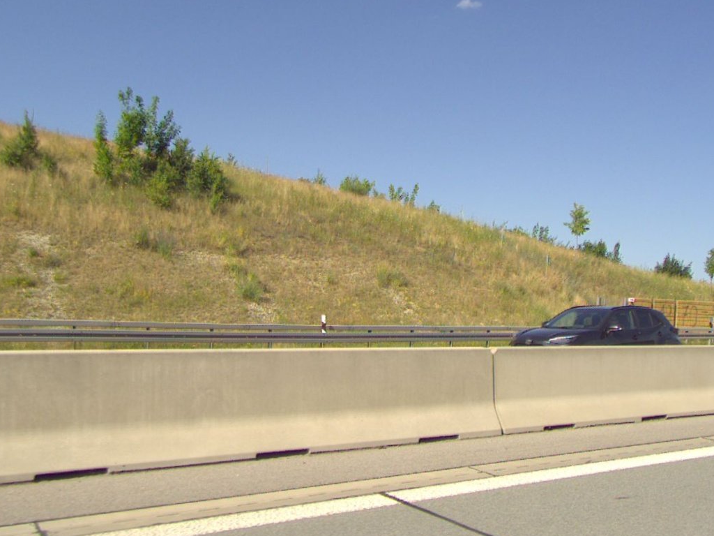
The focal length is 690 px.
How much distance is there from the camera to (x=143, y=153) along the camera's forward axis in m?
35.1

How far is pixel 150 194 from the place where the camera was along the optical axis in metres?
32.9

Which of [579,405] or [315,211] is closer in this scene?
[579,405]

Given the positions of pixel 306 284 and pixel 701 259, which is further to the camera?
pixel 701 259

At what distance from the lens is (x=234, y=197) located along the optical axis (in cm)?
3656

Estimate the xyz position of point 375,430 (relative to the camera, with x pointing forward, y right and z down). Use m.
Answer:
(7.29, 0.20, 1.67)

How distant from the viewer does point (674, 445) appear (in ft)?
25.8

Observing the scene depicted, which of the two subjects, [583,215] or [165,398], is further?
[583,215]

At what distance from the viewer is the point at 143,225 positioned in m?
28.8

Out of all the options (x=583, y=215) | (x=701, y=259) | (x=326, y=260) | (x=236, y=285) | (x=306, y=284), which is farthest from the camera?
(x=701, y=259)

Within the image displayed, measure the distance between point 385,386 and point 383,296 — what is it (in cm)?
2449

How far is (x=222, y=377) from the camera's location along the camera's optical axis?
6.47 m

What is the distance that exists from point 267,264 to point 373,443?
957 inches

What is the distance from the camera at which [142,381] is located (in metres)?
6.06

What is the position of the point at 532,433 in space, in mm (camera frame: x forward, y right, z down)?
(8115, 2048, 1869)

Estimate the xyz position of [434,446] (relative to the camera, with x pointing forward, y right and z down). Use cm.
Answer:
(721, 81, 180)

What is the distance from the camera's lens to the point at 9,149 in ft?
101

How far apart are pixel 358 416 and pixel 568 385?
11.4 ft

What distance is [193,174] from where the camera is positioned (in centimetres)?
3507

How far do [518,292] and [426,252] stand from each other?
17.8ft

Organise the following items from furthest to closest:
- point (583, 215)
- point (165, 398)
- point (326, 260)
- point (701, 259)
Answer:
point (701, 259) → point (583, 215) → point (326, 260) → point (165, 398)

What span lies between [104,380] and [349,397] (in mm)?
2615

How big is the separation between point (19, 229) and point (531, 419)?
2406cm
